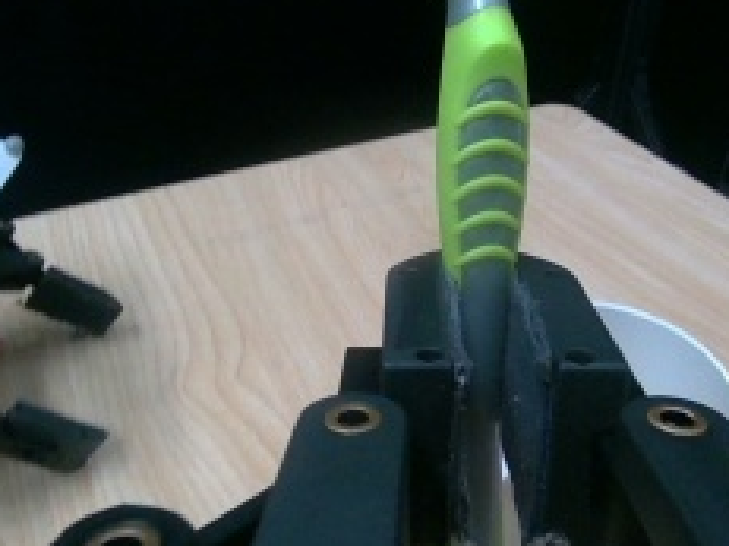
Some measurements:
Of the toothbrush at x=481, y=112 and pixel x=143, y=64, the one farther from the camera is pixel x=143, y=64.
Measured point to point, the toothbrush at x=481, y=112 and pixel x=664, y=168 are 47.2 cm apart.
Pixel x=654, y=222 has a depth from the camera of 44.1 cm.
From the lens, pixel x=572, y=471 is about 7.5 cm away.
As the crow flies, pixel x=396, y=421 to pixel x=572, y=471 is 2.1 cm.
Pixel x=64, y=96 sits 99.9 cm from the camera.
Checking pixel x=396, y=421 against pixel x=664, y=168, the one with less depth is pixel x=396, y=421.
